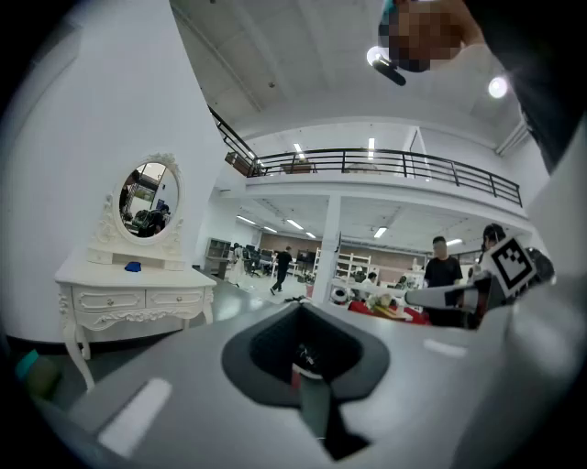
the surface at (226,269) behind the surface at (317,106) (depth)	1.05m.
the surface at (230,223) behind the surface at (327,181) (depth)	1.88m.
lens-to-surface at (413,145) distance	2.88m.
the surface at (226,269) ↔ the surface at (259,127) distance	4.69m.
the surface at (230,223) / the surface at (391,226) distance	5.00m.
